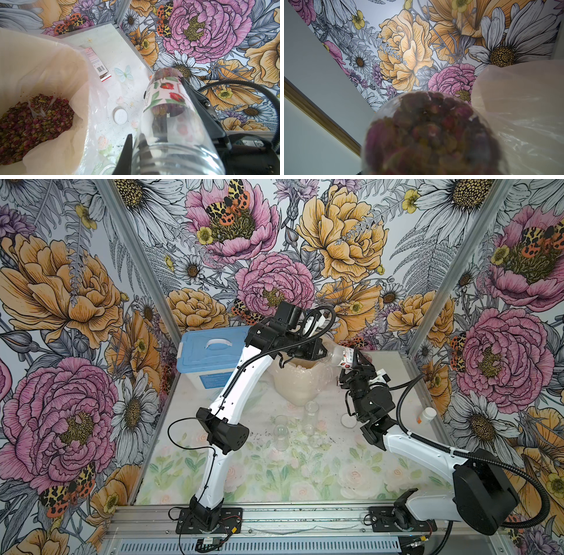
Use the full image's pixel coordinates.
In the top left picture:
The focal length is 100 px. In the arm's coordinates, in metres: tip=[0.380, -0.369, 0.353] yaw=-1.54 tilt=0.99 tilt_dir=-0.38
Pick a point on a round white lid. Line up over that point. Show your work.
Round white lid: at (121, 116)
Going straight down, the gripper lands at: (89, 132)
Offset right in the picture ~ 0.123 m
Offset up in the picture ~ 0.059 m
Picture right, in the arm's axes = (cos(yaw), sin(yaw)) = (cos(-1.54), sin(-1.54)) = (0.031, -1.000)
Picture up, in the arm's axes = (-sin(yaw), cos(yaw)) = (1.000, 0.031)
Move = offset right * picture right + offset up * picture up = 0.123 * (0.031, -1.000) + 0.059 * (1.000, 0.031) = (0.063, -0.121) m
Target = tip + move = (0.380, -0.369) + (0.063, -0.121) = (0.443, -0.490) m
Length of the move = sqrt(0.063**2 + (-0.121)**2) = 0.136 m
Lined up before moving (within 0.02 m)? 0.136 >= 0.02, so no
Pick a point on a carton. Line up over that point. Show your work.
Carton: at (96, 63)
Going straight down, the gripper lands at: (89, 132)
Offset right in the picture ~ -0.018 m (measured parallel to the ground, though from here the point appears right of the landing spot)
Offset up in the picture ~ 0.260 m
Picture right, in the arm's axes = (cos(yaw), sin(yaw)) = (cos(-1.54), sin(-1.54)) = (0.031, -1.000)
Picture up, in the arm's axes = (-sin(yaw), cos(yaw)) = (1.000, 0.031)
Move = offset right * picture right + offset up * picture up = -0.018 * (0.031, -1.000) + 0.260 * (1.000, 0.031) = (0.259, 0.026) m
Target = tip + move = (0.380, -0.369) + (0.259, 0.026) = (0.639, -0.343) m
Length of the move = sqrt(0.259**2 + 0.026**2) = 0.260 m
Lined up before moving (within 0.02 m)? 0.260 >= 0.02, so no
